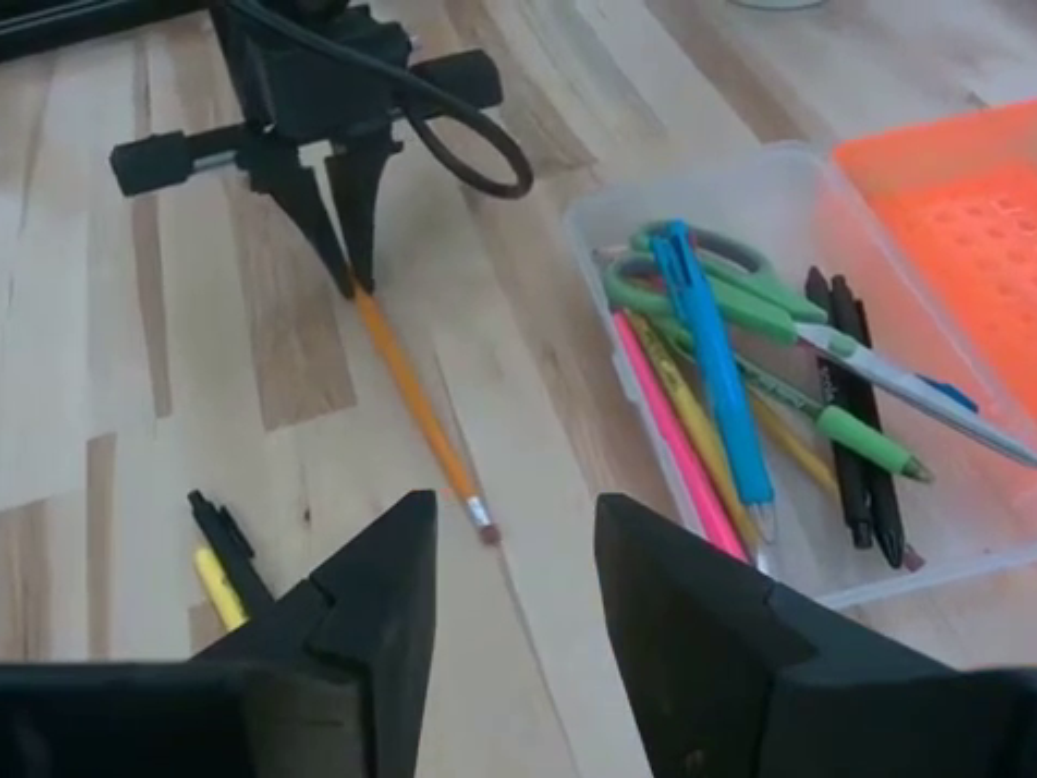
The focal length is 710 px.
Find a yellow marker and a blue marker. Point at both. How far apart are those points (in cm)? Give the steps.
Yellow marker: at (689, 406), depth ≈ 30.5 cm
Blue marker: at (674, 251), depth ≈ 31.5 cm
Gap in the image plane ≈ 6.9 cm
Depth gap = 31.5 - 30.5 = 1.0 cm
Distance = √(gap in the image plane² + depth gap²) = √(6.9² + 1.0²) = 7.0 cm
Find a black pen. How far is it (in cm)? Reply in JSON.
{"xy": [848, 460], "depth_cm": 27.6}
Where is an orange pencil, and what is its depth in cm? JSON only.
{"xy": [384, 338], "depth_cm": 36.1}
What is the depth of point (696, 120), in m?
0.425
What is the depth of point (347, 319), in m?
0.371
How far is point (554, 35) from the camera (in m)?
0.486
